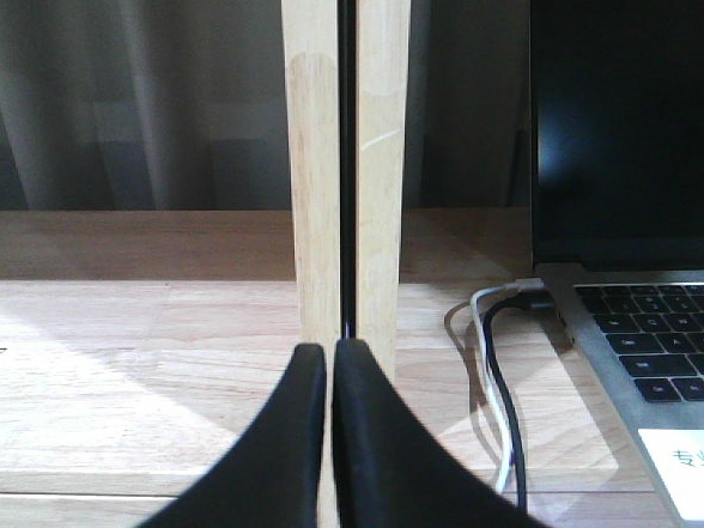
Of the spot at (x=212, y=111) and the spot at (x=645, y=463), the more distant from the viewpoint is the spot at (x=212, y=111).
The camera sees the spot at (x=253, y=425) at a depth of 8.7 centimeters.
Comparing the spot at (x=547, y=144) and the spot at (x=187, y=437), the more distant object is the spot at (x=547, y=144).
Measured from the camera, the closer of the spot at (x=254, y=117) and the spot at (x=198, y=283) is the spot at (x=198, y=283).
